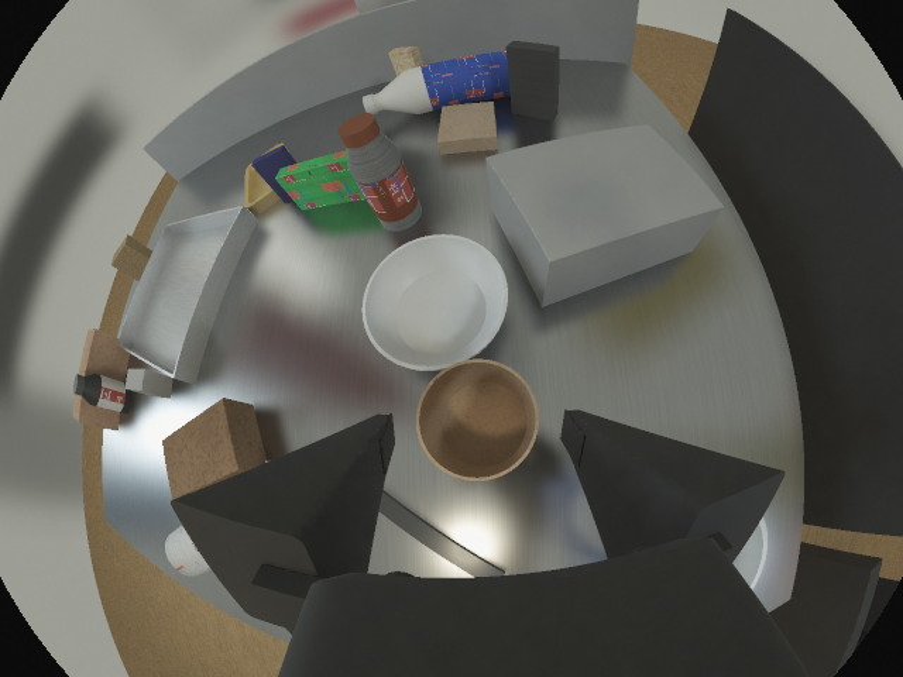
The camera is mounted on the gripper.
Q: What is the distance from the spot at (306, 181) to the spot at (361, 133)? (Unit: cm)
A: 13.2
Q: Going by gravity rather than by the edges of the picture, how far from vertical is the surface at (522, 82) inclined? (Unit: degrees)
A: 0
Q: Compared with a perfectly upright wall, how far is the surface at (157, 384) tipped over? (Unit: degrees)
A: 0
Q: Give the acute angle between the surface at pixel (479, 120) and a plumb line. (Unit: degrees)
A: 90
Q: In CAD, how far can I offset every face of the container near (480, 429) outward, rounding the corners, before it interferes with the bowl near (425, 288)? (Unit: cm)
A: 0.4
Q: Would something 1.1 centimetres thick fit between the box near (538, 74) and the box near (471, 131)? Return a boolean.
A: true
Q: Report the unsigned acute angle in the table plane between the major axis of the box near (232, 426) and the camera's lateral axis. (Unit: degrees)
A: 25
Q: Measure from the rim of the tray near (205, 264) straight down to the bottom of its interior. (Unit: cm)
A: 3.0
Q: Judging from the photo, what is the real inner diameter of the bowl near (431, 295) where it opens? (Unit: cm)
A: 10.1
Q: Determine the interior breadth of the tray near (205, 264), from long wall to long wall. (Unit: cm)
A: 21.9
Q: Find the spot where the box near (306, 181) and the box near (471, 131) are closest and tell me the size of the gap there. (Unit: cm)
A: 7.8
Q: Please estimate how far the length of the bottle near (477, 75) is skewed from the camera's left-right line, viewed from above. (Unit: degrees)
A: 8
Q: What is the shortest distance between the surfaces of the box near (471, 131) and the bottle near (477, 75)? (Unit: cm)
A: 0.8
